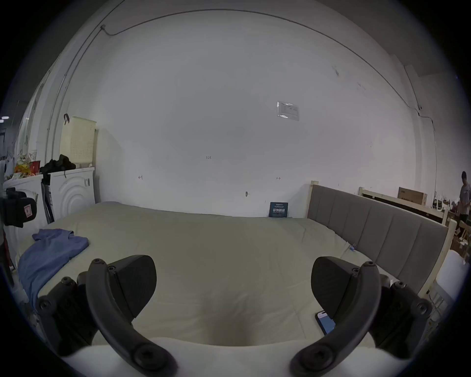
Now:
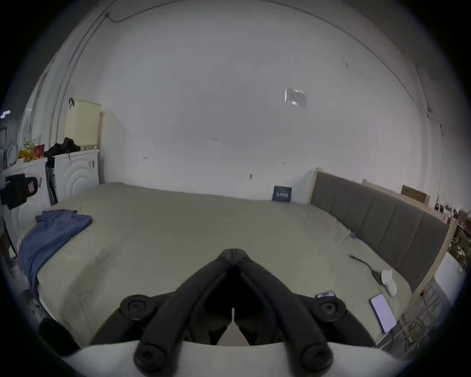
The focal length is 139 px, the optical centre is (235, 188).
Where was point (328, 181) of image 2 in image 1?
[324, 193]
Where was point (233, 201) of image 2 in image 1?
[230, 219]
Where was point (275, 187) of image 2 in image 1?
[271, 203]
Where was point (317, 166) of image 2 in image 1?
[313, 180]
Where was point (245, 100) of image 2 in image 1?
[238, 116]
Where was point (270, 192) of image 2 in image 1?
[267, 209]
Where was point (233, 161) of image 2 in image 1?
[228, 179]
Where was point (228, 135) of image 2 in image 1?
[222, 153]
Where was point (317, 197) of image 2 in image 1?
[314, 211]
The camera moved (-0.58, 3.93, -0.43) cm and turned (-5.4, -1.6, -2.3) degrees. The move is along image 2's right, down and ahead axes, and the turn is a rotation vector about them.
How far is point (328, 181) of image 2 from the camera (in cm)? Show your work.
Match in image 1: (324, 193)
Lens distortion: too large to triangulate
Depth ≈ 93.1 cm
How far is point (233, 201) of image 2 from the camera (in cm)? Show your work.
Match in image 1: (230, 219)
Lens distortion: small
Without the rotation = (230, 219) rotated by (5.4, 1.6, 2.3) degrees = (233, 205)
Parallax in y = 205 − 201 = 4 px, too small to triangulate
Depth ≈ 106.2 cm
